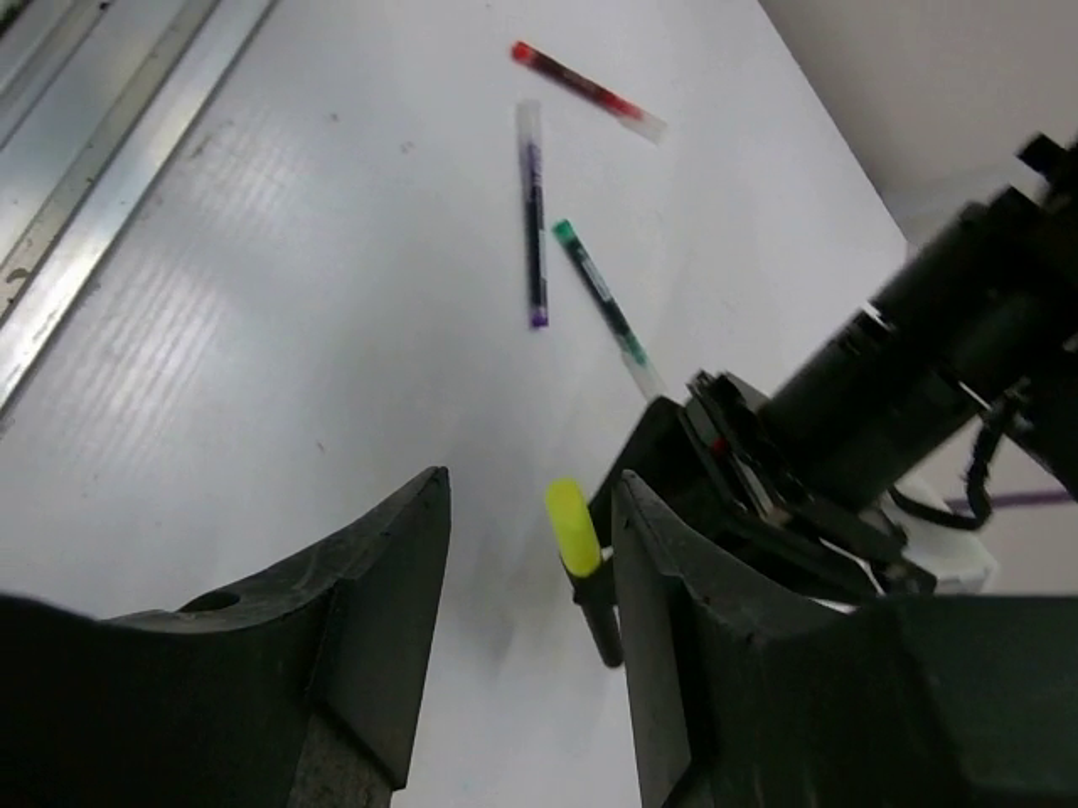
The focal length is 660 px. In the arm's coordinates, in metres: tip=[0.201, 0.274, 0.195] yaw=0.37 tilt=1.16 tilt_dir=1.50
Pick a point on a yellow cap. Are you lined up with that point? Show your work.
Yellow cap: at (566, 505)
Going straight down, the gripper lands at: (243, 478)
Gap right in the picture ≈ 0.083 m
Gap up in the picture ≈ -0.011 m
Picture right, in the arm's axes = (cos(yaw), sin(yaw)) = (cos(0.37), sin(0.37)) = (0.932, 0.362)
Picture up, in the arm's axes = (-sin(yaw), cos(yaw)) = (-0.362, 0.932)
Move = gap right × picture right + gap up × picture up = 0.083 × (0.932, 0.362) + (-0.011) × (-0.362, 0.932) = (0.081, 0.020) m
Goal = tip + move = (0.201, 0.274) + (0.081, 0.020) = (0.282, 0.294) m
Distance to move = √(0.081² + 0.020²) = 0.083 m
Lined up (within 0.02 m)? 0.083 ≥ 0.02, so no
